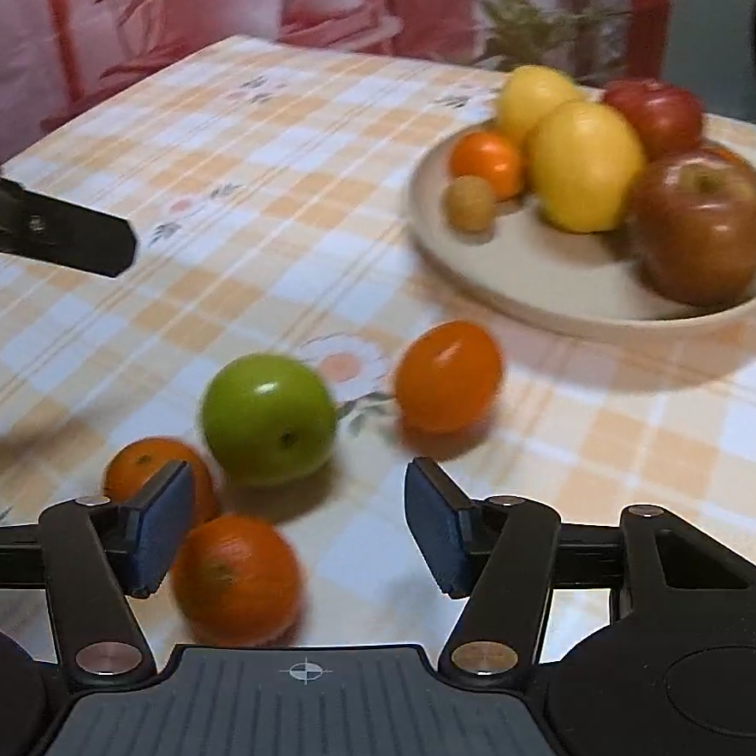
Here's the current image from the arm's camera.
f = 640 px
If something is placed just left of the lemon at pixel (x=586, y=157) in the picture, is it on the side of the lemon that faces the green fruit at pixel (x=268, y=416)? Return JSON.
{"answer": "yes"}
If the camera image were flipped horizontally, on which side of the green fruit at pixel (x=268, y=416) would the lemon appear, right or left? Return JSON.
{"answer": "left"}
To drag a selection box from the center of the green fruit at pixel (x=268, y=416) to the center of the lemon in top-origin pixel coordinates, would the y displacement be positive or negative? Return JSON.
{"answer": "negative"}
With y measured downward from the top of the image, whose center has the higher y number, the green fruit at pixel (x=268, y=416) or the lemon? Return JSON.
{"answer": "the green fruit"}
